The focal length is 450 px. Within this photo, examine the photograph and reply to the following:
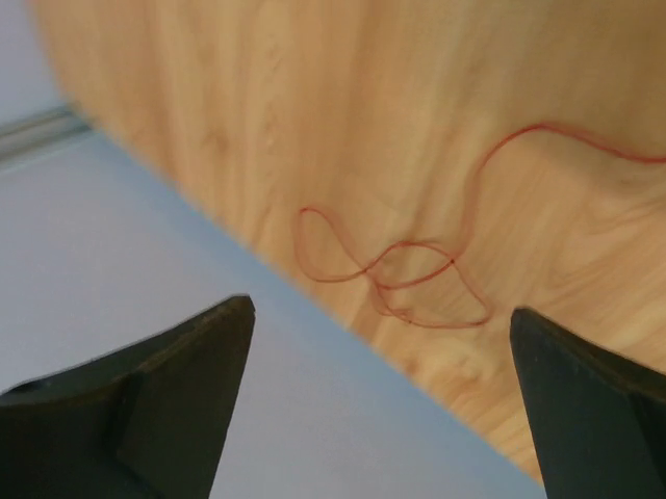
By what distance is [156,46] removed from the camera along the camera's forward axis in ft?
1.191

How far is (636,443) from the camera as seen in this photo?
0.225 ft

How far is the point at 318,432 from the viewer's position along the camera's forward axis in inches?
15.26

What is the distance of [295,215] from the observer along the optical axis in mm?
361

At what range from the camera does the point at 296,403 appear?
40.0 cm

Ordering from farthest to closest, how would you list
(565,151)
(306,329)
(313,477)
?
(306,329) > (313,477) > (565,151)

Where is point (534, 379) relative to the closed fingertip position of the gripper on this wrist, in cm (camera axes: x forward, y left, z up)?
(-3.1, -3.9, -1.6)

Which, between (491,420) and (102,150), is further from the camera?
(102,150)

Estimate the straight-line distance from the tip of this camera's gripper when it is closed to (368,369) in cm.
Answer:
28.7

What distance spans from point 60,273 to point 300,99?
1.013 feet

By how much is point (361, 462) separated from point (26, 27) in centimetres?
53.3

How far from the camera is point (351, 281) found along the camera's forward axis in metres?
0.359

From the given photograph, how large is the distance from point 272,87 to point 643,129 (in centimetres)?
21.7

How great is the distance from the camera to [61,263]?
17.98 inches

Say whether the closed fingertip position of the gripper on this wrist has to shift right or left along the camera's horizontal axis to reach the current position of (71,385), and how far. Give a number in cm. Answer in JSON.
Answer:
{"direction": "left", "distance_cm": 6.0}

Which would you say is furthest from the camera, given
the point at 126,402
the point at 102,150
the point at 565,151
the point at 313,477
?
the point at 102,150

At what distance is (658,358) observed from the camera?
209mm

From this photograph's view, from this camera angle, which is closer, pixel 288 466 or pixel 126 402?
pixel 126 402

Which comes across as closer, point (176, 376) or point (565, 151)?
point (176, 376)

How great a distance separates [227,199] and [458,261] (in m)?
0.235

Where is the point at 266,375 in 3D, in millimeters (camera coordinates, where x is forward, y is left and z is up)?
(412, 58, -114)

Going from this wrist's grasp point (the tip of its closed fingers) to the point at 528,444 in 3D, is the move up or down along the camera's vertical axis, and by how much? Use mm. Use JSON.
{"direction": "down", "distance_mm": 126}

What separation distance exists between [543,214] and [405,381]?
0.247m

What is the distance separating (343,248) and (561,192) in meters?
0.174

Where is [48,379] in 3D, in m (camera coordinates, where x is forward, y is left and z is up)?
(0.083, 0.049, -0.023)

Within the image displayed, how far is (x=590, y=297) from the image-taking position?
21.9 centimetres

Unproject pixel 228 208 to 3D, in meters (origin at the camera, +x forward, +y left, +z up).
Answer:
(0.430, 0.096, 0.038)
